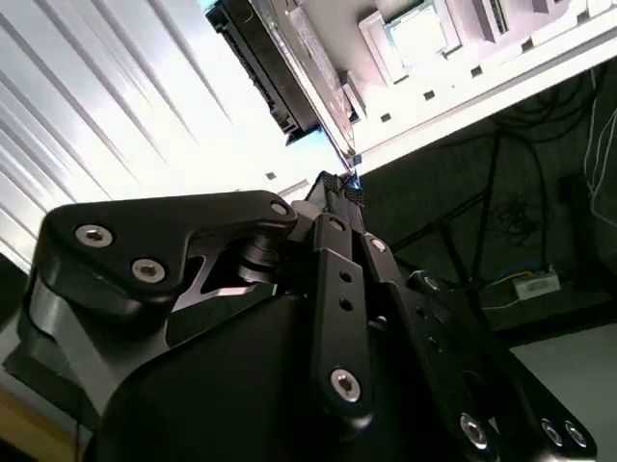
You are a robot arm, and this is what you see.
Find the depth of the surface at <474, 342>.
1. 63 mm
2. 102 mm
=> 2.
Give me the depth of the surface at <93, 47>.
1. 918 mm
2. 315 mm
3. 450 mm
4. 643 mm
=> 2.
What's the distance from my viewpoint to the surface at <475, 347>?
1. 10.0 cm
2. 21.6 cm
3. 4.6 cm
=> 1.
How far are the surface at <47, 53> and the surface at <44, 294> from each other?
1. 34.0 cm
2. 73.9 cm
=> 1.
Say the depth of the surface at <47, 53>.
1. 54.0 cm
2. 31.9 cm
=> 2.
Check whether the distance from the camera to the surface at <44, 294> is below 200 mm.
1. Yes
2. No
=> 1.
